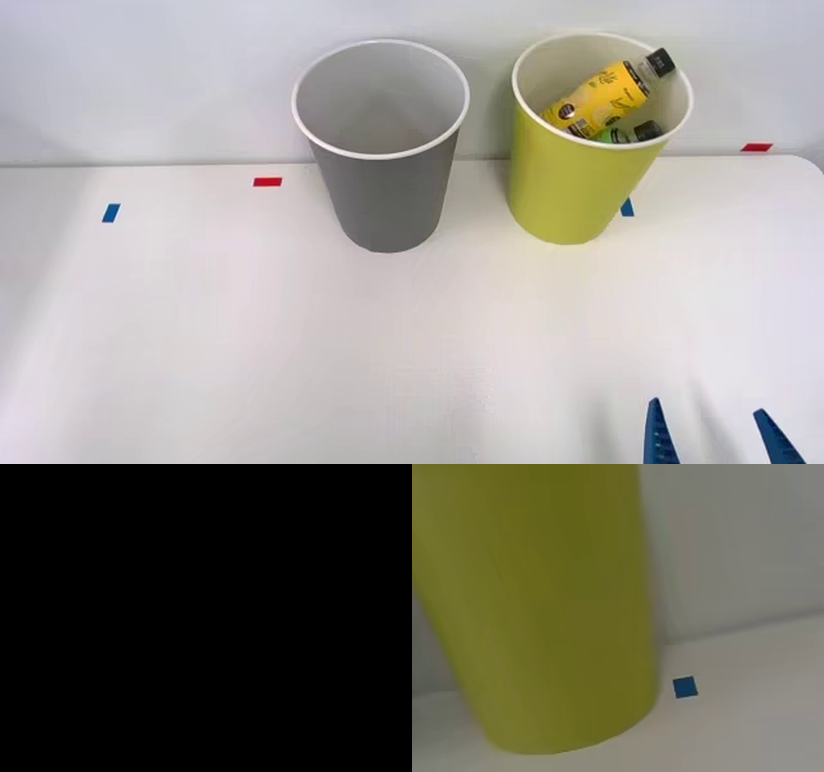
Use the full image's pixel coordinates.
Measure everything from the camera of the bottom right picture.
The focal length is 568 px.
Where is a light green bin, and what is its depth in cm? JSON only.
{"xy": [534, 582], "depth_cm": 36.7}
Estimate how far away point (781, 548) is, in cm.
55.8
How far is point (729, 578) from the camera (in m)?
0.57
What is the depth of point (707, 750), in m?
0.40
